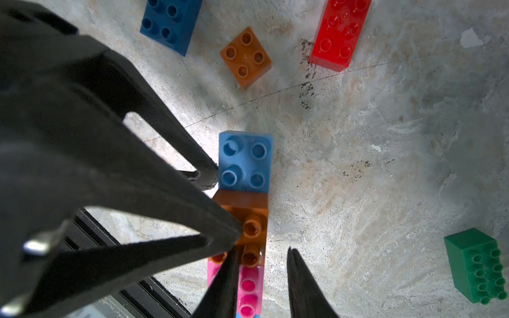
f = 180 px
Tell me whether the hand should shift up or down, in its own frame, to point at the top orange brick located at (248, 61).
Up
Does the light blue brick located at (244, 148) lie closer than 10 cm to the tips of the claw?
Yep
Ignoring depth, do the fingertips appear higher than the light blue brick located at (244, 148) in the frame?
Nope
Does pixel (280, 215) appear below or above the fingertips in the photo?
Above
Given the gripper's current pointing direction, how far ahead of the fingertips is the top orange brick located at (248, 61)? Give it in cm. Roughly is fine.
Around 10 cm
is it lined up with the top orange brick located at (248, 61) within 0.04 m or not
Nope
